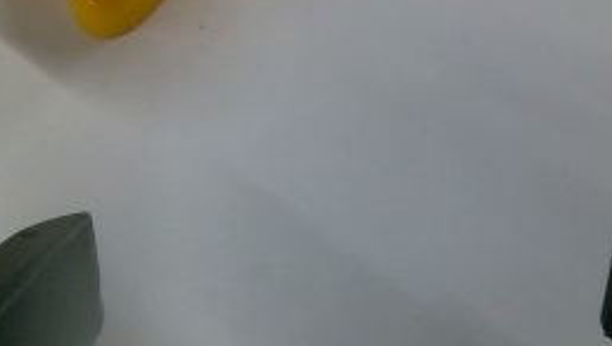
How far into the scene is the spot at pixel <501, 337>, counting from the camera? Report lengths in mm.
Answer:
approx. 131mm
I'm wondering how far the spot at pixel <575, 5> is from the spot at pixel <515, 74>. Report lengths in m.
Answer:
approx. 0.038m
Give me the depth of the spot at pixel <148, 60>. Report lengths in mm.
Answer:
approx. 188mm
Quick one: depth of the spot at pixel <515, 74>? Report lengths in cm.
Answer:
approx. 17.0cm
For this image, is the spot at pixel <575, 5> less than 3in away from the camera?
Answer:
no
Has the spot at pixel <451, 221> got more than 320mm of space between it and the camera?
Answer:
no
